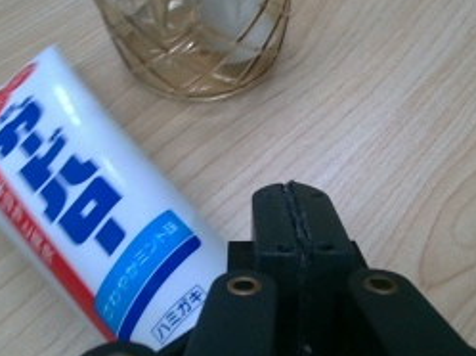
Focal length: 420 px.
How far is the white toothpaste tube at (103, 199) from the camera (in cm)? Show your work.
Physical size ~ 4.5 cm
Edge pixels: (33, 261), (148, 160)
Size in the image = sqrt((148 - 33)**2 + (261 - 160)**2) = 153 px
Distance from the camera = focal length * physical size / size in the image = 420 * 4.5 / 153 = 12.4 cm
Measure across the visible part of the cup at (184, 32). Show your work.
Physical size ~ 6.3 cm
Edge pixels: (109, 32), (283, 32)
Size in the image = 283 - 109 = 174 px
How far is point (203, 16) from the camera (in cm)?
13.2
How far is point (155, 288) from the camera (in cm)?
10.4
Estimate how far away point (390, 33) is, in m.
0.18
